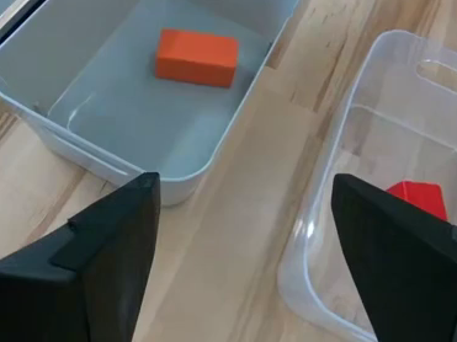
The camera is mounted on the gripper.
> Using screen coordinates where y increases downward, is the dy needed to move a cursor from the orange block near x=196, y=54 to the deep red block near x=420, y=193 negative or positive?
Positive
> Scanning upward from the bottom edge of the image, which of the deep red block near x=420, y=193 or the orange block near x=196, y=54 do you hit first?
The deep red block
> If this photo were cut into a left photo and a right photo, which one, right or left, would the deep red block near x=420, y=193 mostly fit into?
Right
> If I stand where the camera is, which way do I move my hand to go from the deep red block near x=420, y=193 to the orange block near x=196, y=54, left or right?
Left
